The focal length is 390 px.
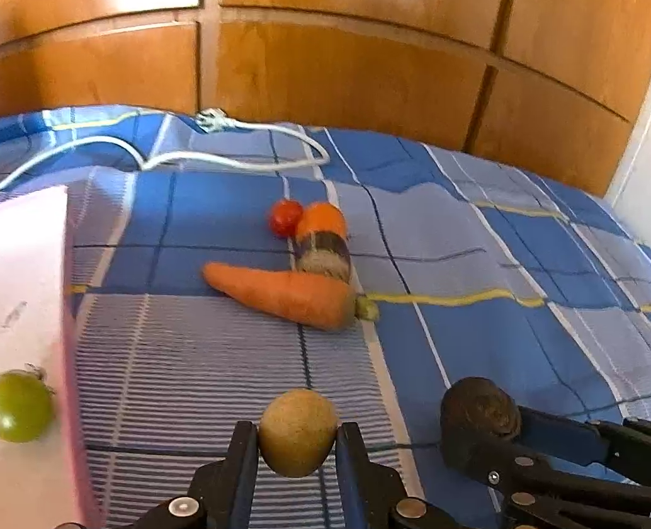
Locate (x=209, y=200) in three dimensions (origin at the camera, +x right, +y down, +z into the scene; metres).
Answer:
(-0.091, -0.053, 0.298)

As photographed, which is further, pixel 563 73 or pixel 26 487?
pixel 563 73

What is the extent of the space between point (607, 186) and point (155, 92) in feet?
2.669

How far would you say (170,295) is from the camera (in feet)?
0.721

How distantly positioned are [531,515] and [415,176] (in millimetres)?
354

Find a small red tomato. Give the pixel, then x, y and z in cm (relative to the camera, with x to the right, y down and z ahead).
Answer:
(284,217), at (-3.0, -3.5, 28.1)

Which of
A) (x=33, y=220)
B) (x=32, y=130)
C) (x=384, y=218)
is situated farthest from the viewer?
(x=32, y=130)

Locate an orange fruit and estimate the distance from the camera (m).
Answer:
[322,220], 0.258 m

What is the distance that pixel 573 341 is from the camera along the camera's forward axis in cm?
25.0

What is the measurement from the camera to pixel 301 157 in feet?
1.305

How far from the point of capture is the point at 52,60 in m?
0.349

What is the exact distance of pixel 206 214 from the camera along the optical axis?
11.46 inches

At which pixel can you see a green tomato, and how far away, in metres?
(19, 415), 0.111 metres

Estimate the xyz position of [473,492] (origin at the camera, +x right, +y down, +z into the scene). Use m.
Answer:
(0.070, 0.100, 0.145)

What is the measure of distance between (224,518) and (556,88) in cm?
68.0

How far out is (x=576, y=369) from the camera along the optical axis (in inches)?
8.81

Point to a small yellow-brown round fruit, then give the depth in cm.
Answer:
(298, 439), 10.5 cm

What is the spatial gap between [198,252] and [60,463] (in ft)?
0.542

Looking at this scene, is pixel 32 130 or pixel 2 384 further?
pixel 32 130

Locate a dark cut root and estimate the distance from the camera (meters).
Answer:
(325, 259), 0.228 meters

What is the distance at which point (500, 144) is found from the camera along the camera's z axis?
21.80 inches

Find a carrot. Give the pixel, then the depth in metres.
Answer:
(283, 294), 0.209 metres

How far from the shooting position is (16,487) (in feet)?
0.342
